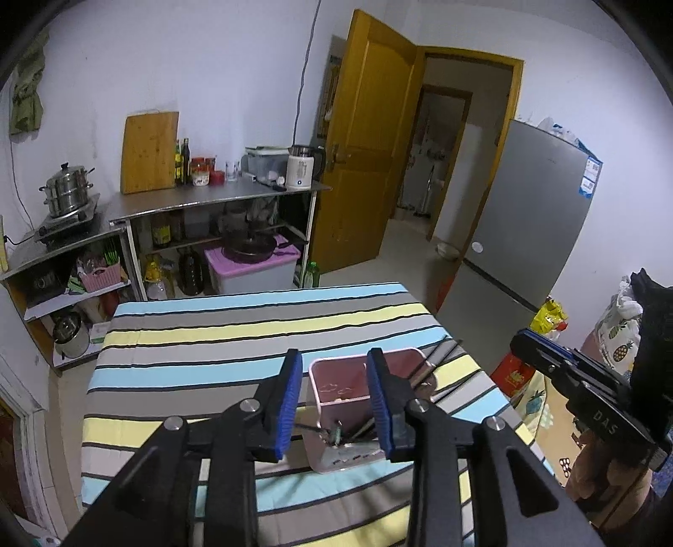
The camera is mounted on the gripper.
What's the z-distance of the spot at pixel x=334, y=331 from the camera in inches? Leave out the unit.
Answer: 20.5
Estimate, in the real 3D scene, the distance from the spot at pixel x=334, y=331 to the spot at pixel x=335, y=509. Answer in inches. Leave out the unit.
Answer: 13.4
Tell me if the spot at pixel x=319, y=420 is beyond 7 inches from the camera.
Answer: Yep
